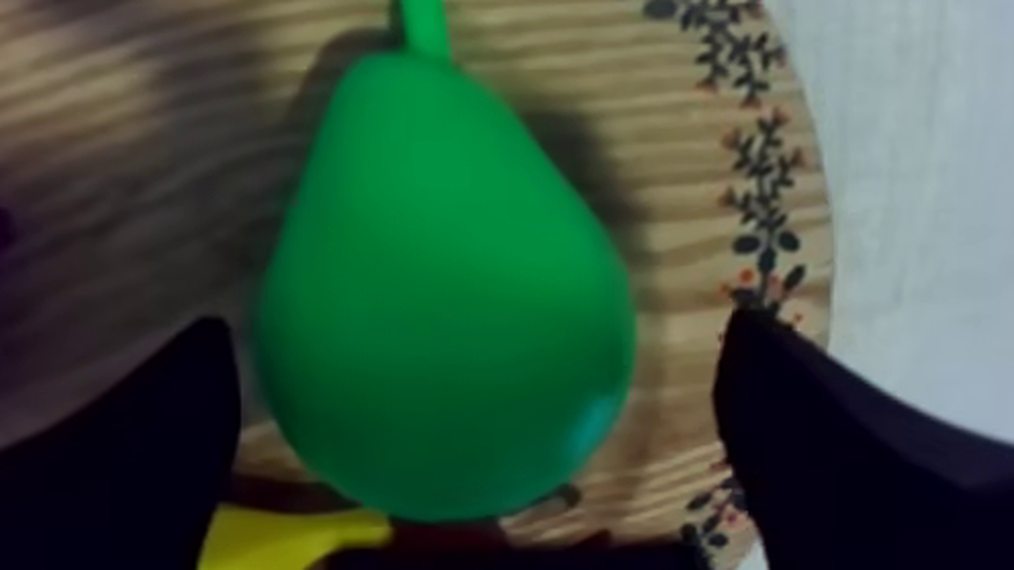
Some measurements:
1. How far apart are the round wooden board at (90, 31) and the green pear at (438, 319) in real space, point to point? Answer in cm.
Straight line: 9.0 cm.
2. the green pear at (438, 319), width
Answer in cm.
I'd say 6.7 cm.
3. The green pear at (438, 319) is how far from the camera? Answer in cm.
Around 12.6 cm.
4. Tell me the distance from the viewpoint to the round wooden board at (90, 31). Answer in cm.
Roughly 14.4 cm from the viewpoint.
